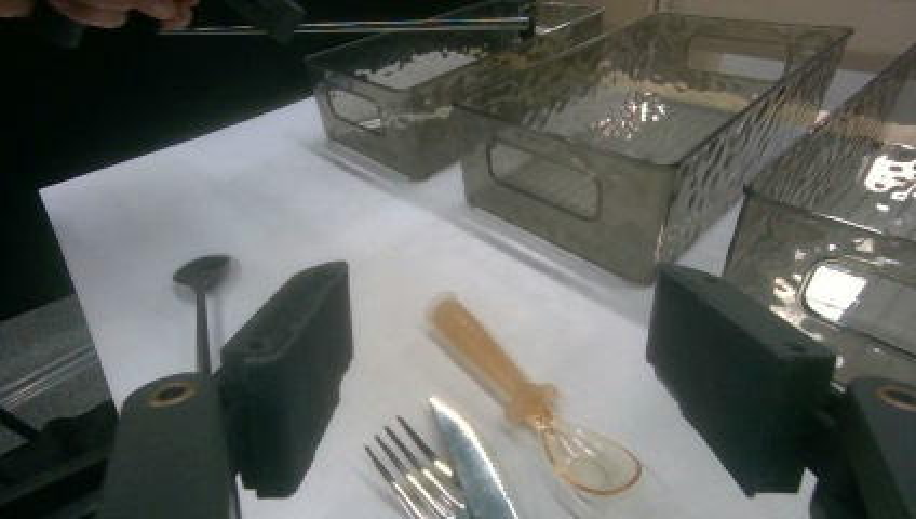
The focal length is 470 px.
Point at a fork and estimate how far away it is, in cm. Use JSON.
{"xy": [430, 498], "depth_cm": 18.4}
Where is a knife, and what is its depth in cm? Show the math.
Pixel: (478, 478)
Edges: (454, 467), (485, 453)
Size in pixels = √((485 - 454)² + (467 - 453)²) = 34 px
Real size ≈ 1.4 cm
Distance from the camera = focal length · real size / size in pixels = 470 · 1.4 / 34 = 19.4 cm
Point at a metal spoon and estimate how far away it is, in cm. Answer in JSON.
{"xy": [201, 269], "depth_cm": 31.7}
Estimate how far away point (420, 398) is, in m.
0.222
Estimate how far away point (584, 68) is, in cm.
38.7
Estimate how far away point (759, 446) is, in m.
0.074
